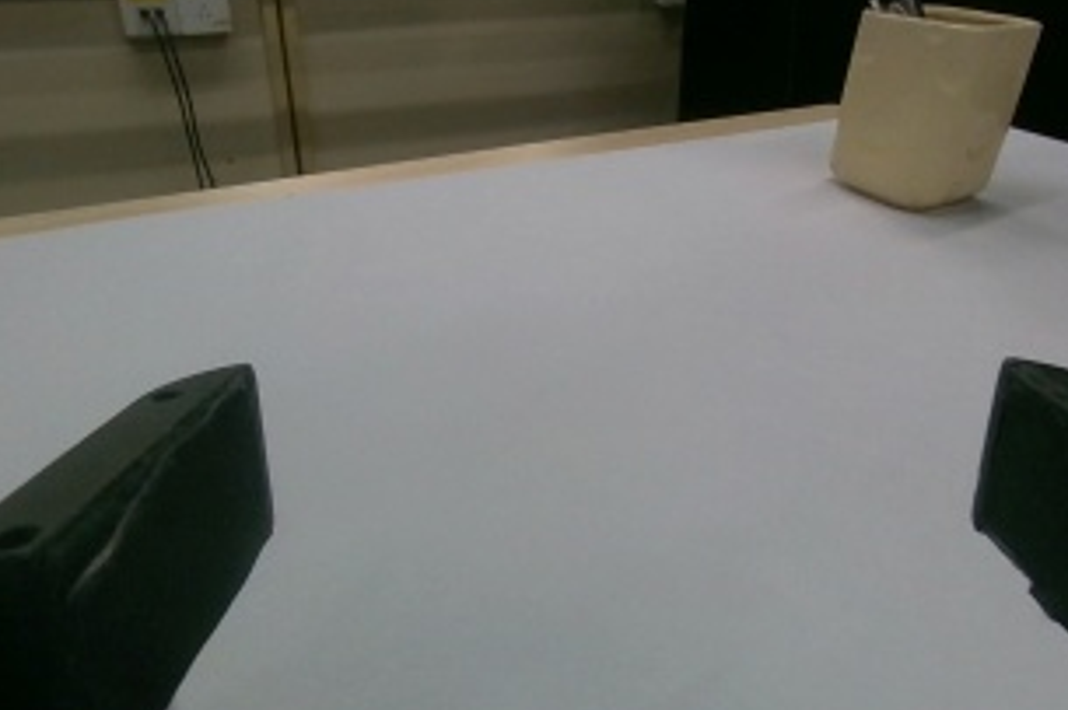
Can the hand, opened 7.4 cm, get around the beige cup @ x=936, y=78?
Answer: nope
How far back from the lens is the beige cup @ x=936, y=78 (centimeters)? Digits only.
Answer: 42.7
